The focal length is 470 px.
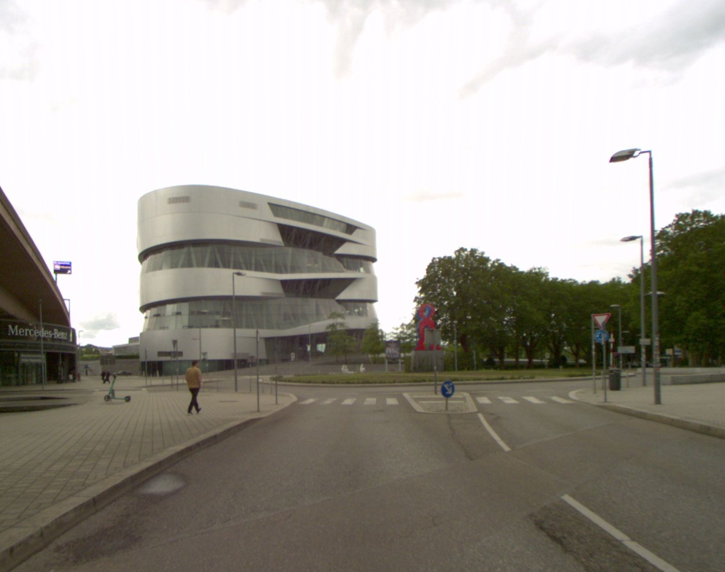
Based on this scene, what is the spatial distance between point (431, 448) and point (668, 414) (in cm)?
690

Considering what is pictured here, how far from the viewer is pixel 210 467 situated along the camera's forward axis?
287 inches

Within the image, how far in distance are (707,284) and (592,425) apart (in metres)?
67.4

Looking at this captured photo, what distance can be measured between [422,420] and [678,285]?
67211 mm

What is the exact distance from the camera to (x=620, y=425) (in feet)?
38.1

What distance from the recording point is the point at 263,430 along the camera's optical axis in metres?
12.0

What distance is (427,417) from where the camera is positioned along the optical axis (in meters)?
13.3

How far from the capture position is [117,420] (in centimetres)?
1259

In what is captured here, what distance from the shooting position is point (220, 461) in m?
7.77

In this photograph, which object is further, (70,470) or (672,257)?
(672,257)

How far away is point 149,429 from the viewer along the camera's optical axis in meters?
10.7

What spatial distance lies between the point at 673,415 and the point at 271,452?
9466 millimetres

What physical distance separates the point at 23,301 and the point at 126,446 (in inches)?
2183

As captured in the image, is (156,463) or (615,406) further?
(615,406)

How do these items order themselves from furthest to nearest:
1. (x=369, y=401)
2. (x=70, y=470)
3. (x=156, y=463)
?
(x=369, y=401) > (x=156, y=463) > (x=70, y=470)

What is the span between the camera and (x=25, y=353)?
153 feet

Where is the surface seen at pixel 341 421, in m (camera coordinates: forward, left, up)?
(12.35, 0.64, -3.68)

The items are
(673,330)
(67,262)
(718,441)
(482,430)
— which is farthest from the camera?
(673,330)

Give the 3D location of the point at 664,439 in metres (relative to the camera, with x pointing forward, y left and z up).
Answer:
(9.50, -5.55, -2.97)

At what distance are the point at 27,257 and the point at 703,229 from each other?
7736 cm

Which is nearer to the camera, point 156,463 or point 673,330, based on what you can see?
point 156,463

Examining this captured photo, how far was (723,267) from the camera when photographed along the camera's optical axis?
66624 millimetres

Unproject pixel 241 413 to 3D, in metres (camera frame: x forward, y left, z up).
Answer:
(16.50, 4.58, -4.70)
